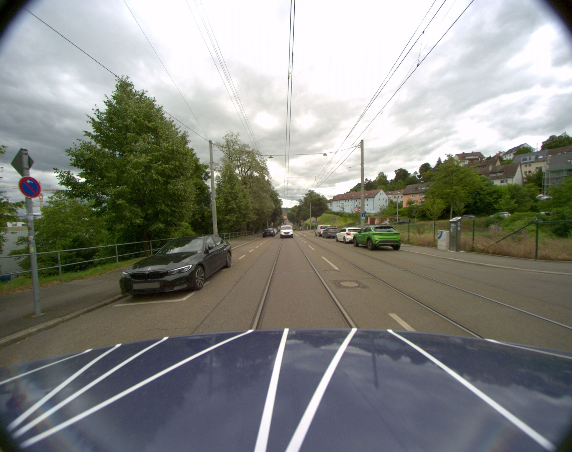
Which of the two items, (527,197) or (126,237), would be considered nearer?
(126,237)

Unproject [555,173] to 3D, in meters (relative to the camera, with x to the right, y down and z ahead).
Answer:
(73.26, -15.03, 54.83)

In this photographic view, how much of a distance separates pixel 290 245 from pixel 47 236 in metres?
48.3

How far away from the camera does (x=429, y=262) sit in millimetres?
8722

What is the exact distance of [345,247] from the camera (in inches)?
621

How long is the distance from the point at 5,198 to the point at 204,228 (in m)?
22.8

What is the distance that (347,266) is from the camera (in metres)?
8.46

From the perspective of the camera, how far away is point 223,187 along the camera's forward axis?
25.3m

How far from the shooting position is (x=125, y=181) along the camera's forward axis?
878cm

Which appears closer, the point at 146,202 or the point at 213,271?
the point at 213,271

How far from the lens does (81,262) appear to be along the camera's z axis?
18391 millimetres

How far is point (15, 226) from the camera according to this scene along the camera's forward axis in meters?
4.93

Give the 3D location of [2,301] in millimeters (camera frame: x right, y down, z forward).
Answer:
(-6967, 1783, 4919)

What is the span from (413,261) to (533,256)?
3788mm

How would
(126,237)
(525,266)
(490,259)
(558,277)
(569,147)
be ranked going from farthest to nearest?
(569,147), (126,237), (490,259), (525,266), (558,277)

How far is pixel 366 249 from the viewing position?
14.2 metres

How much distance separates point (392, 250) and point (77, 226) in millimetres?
60484

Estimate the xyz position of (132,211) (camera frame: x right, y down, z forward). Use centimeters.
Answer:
(-686, -73, 889)

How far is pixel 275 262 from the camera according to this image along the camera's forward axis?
926 centimetres

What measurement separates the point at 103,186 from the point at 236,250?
28.8 ft

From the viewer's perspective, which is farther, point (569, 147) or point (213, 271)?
point (569, 147)

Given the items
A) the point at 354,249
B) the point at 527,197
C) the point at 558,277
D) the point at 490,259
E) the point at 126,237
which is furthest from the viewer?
the point at 527,197

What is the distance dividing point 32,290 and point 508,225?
151ft
